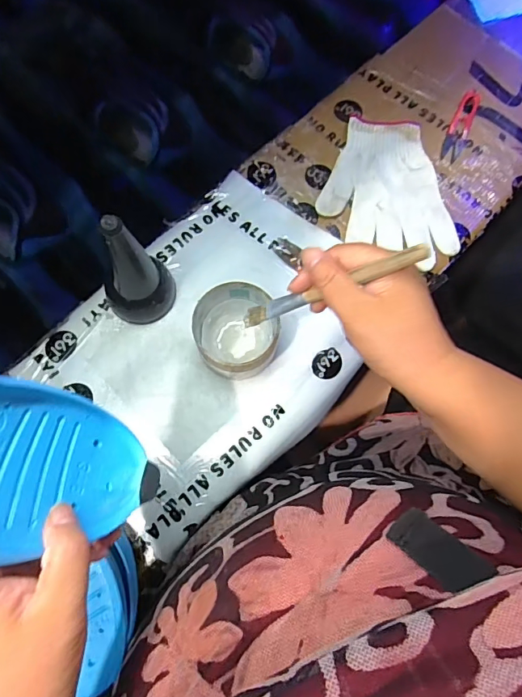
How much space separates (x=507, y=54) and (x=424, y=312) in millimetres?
524

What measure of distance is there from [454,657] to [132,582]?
306mm

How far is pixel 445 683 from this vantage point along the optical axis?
168 mm

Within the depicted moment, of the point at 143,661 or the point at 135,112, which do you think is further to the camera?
the point at 135,112

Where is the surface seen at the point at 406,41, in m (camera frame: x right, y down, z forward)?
(0.187, -0.394, 0.599)

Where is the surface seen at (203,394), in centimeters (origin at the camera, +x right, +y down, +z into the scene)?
(-5.8, 4.6, 46.9)

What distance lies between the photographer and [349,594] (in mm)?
253

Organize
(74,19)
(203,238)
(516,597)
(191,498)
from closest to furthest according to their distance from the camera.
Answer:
1. (516,597)
2. (191,498)
3. (203,238)
4. (74,19)

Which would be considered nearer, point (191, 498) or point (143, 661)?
point (143, 661)

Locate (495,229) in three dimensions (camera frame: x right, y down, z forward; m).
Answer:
(0.356, -0.181, 0.707)

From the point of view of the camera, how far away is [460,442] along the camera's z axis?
1.020 feet

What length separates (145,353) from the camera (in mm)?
477

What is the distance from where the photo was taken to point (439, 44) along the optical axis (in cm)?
60.5

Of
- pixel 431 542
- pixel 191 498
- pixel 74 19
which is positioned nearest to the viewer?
pixel 431 542

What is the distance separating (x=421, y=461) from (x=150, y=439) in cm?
28.3

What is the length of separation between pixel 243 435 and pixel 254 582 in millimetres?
185

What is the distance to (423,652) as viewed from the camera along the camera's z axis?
0.187 meters

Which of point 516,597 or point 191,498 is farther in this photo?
point 191,498

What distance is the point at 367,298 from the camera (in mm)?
303

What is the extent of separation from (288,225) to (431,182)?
0.177 metres

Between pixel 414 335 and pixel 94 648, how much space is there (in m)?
0.345

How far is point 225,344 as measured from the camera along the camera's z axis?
45.9cm

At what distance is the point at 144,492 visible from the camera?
299 millimetres
